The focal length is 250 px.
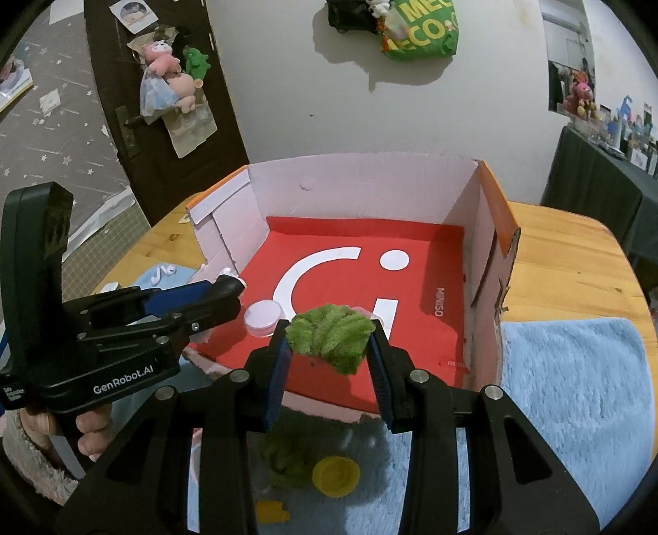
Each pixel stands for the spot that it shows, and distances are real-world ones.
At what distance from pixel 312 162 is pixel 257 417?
0.268 m

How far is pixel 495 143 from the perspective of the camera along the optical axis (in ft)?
3.010

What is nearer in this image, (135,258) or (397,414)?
(397,414)

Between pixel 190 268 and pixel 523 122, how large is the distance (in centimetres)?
136.4

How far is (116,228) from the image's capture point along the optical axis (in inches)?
31.78

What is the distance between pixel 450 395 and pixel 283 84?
4.924 feet

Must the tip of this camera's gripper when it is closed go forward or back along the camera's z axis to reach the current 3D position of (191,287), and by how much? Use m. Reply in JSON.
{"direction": "forward", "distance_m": 0.043}

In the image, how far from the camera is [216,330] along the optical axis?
24.0cm

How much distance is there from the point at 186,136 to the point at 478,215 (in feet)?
4.532

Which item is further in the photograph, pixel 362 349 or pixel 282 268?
pixel 282 268

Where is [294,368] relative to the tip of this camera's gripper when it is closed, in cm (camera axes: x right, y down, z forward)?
(-2.8, 5.1, 6.8)

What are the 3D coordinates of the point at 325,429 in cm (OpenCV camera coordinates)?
(-0.1, 12.2, 15.8)

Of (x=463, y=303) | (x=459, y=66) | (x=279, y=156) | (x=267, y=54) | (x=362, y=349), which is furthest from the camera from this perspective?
(x=279, y=156)

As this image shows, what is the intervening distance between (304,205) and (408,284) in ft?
0.531

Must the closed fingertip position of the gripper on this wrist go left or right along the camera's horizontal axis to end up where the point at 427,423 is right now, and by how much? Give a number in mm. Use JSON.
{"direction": "right", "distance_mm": 26}

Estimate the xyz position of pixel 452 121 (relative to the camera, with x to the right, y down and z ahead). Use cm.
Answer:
(59.0, -66.2, 95.0)

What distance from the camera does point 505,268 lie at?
13.5 cm

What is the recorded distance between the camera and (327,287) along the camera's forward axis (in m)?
0.267

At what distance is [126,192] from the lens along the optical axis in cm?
82.5

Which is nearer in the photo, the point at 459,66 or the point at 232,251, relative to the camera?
the point at 232,251

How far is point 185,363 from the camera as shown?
0.222 meters

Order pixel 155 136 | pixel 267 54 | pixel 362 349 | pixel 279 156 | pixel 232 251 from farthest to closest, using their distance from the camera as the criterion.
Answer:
1. pixel 279 156
2. pixel 267 54
3. pixel 155 136
4. pixel 232 251
5. pixel 362 349

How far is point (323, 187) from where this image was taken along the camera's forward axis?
0.293 metres

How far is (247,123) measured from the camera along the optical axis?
139.0 cm

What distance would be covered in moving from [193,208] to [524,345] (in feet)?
1.123

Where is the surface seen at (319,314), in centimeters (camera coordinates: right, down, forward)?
(-0.3, 2.3, 11.1)

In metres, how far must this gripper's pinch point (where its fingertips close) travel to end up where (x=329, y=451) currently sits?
0.098
